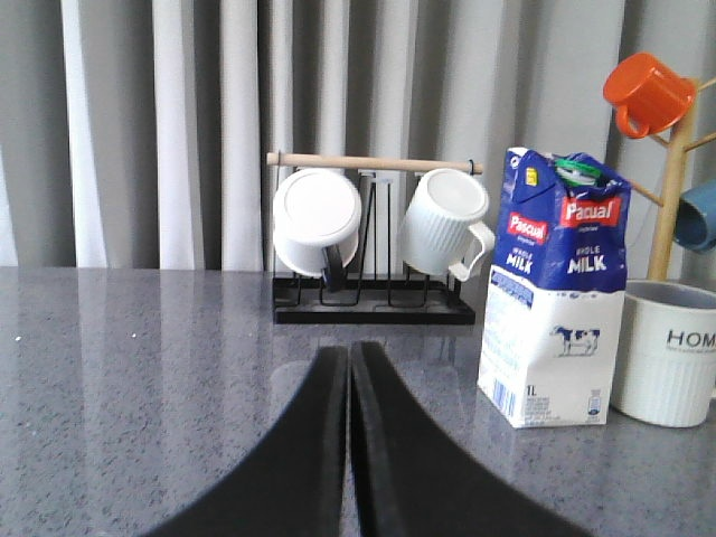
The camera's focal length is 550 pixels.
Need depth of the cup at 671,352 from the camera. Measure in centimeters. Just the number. 41
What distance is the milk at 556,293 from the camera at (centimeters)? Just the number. 38
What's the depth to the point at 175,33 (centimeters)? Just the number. 67
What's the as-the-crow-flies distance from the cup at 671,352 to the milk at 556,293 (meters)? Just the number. 0.11
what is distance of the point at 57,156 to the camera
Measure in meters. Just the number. 0.74
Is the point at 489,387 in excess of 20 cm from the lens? Yes
